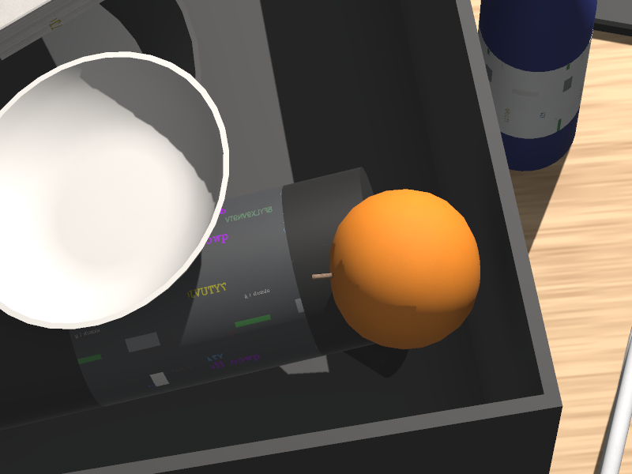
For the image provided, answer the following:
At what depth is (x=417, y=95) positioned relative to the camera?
1439 mm

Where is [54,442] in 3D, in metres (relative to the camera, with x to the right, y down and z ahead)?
(-0.140, 0.110, 1.353)

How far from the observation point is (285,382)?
1365 millimetres

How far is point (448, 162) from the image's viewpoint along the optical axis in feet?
4.436

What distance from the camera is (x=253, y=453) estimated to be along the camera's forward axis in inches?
44.00

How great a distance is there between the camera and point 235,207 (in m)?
1.254

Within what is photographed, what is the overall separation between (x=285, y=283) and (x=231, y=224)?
4.2cm

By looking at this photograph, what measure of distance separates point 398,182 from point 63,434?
23.5 cm

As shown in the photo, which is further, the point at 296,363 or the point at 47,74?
the point at 296,363

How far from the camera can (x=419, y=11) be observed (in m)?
1.376

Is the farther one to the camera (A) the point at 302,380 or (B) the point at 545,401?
(A) the point at 302,380

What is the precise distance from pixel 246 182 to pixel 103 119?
16.4 centimetres

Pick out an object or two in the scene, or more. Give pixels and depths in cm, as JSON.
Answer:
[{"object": "bowl", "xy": [105, 187], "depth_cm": 125.8}]

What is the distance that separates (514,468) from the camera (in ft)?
3.901

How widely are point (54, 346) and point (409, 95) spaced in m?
0.299

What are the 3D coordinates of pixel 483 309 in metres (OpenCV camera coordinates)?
(0.086, 0.037, 1.303)

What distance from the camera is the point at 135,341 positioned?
1.241 m

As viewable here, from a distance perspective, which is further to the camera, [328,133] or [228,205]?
[328,133]
